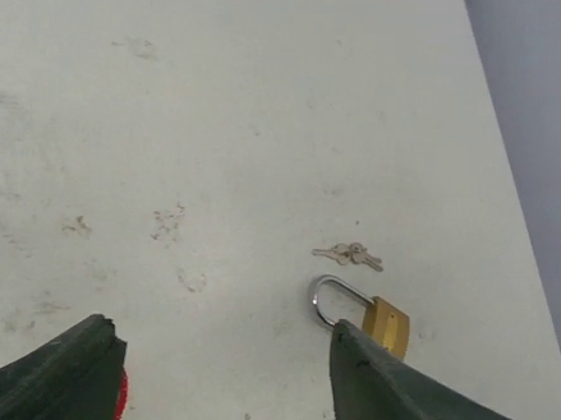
In a selfie-style mirrored version of this photo, is the brass padlock seen at (384, 317) on the left side?
1: no 2: yes
2: yes
Which direction, left or right, would the key seen at (339, 252) travel in this view if relocated to the gripper's other side?
1: right 2: left
2: left
Picture a shutter sliding down over the image from the top. Which gets covered first: the key seen at (339, 252) or the brass padlock seen at (384, 317)?
1: the brass padlock 2: the key
2: the key
